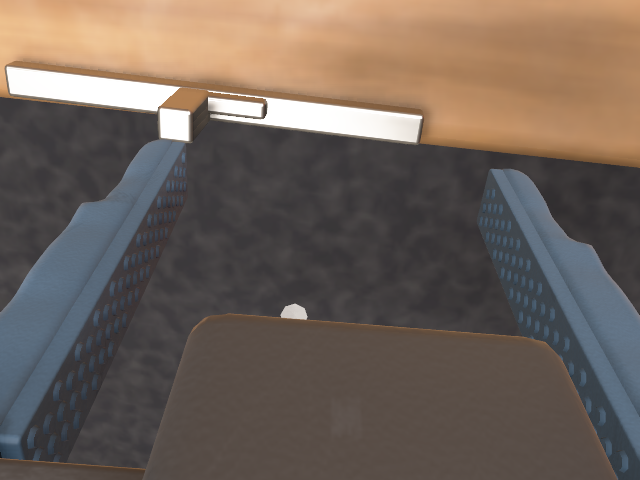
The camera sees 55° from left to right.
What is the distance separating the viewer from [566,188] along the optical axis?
105.3cm

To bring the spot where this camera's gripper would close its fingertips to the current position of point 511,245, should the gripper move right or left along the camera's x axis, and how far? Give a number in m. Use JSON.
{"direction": "right", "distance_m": 0.040}

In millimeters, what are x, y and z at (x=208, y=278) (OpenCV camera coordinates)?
(-221, 76, 1208)

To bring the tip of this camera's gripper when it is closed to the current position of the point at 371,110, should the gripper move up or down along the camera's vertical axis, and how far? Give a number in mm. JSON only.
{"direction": "up", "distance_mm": 38}

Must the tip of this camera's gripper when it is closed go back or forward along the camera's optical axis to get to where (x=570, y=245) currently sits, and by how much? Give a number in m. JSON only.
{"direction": "back", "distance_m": 0.038}

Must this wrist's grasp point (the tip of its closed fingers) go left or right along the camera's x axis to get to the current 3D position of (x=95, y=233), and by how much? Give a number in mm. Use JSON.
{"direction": "left", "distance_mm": 48}

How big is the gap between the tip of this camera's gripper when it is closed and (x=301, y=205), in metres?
0.947

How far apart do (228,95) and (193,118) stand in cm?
2.7

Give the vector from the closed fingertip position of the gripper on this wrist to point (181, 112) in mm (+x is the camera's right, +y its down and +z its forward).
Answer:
(-57, -32, 63)

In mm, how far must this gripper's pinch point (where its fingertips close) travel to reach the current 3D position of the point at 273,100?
101

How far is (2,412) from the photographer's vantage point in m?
0.080

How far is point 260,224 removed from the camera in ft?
3.739

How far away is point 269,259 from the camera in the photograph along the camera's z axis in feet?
3.854

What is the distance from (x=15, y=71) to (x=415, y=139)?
172mm

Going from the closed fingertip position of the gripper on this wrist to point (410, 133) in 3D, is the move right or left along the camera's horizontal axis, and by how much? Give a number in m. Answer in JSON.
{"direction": "right", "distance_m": 0.034}

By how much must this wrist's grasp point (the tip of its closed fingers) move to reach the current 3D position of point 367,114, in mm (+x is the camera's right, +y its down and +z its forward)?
(16, -37, 87)

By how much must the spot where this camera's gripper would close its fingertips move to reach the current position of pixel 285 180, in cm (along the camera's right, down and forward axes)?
(-6.6, -9.1, 92.4)

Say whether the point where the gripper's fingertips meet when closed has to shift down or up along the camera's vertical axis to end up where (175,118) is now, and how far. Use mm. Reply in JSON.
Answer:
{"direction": "up", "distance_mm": 30}

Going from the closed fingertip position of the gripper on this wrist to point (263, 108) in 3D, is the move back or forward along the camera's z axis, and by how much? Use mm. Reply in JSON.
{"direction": "forward", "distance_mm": 84}
